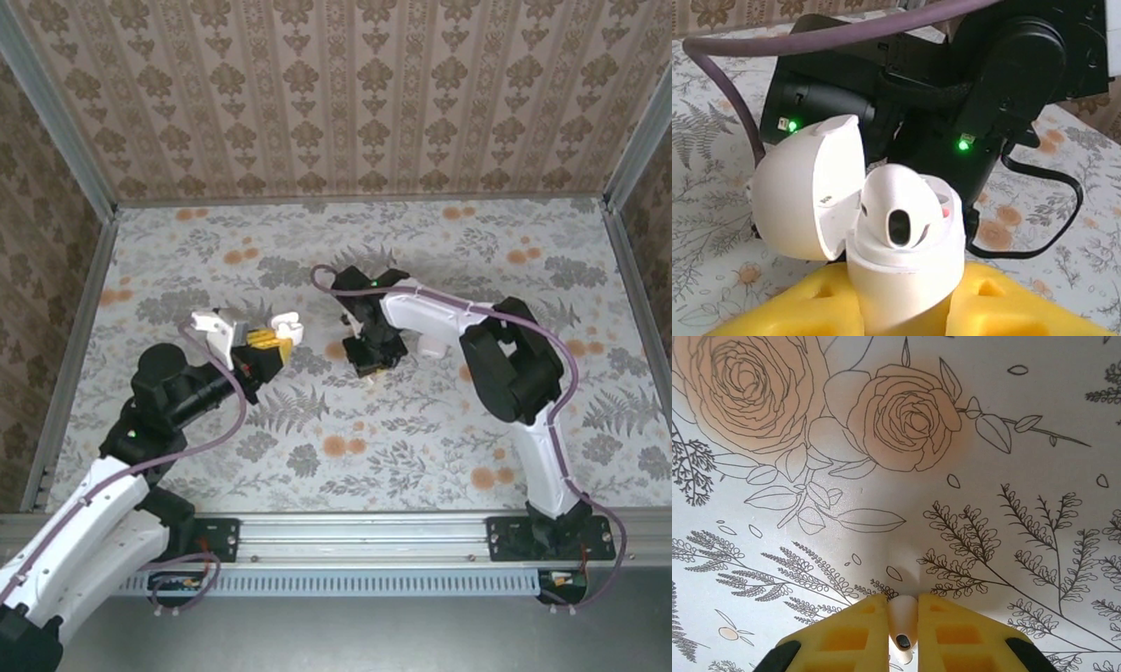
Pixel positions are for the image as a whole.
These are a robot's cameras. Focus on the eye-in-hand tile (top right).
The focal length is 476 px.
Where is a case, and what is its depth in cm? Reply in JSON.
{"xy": [905, 284], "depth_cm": 7.4}
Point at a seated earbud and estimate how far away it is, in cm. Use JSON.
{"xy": [898, 215], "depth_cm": 7.6}
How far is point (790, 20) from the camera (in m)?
0.791
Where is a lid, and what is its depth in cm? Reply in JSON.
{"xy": [806, 205], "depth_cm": 7.4}
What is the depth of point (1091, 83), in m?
0.207
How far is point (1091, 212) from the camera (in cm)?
55.6
